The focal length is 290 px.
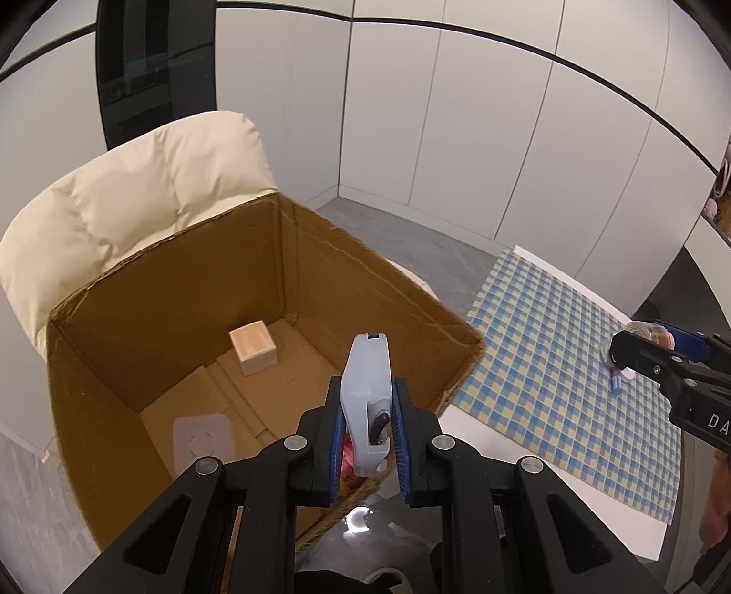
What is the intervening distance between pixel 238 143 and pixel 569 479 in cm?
70.9

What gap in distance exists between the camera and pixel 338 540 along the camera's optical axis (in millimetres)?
522

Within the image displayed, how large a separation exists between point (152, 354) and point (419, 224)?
140.0 cm

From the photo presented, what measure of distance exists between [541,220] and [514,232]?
15.4 centimetres

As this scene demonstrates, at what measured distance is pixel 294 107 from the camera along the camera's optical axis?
0.986 meters

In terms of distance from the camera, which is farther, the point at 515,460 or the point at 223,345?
the point at 223,345

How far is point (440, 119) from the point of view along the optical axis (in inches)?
42.94

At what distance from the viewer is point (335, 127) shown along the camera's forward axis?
1.285 metres

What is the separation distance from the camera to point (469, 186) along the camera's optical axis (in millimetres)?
1226

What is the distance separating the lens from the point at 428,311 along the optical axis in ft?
0.782

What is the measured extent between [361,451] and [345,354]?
0.952 feet

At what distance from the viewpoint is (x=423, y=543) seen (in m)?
0.526

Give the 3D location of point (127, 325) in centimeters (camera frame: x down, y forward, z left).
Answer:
(2.6, 23.4, 25.3)

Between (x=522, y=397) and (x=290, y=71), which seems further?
(x=290, y=71)

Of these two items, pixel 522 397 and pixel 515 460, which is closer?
pixel 515 460

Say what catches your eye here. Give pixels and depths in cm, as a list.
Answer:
- small wooden cube [254, 347]: 35.3 cm
- open cardboard box [129, 372]: 25.8 cm

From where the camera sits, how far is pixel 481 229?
4.363ft

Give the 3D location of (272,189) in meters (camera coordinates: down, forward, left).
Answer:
(-0.188, 0.468, 0.161)
